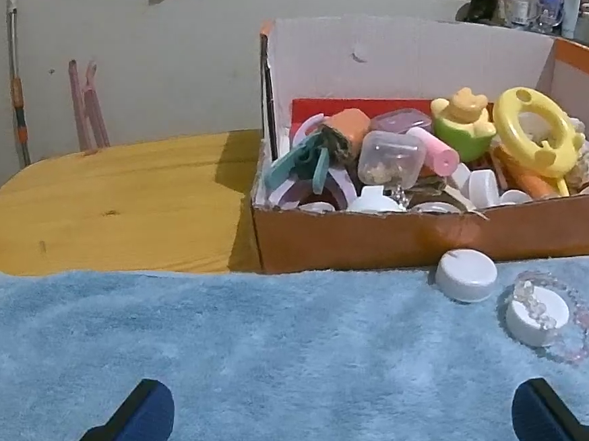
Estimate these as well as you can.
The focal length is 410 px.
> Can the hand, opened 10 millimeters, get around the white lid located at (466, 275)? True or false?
false
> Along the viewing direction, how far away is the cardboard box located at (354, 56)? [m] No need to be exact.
about 0.34 meters
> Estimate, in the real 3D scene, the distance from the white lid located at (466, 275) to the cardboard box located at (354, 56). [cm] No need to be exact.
about 24 centimeters
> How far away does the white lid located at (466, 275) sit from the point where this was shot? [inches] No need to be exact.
about 8 inches
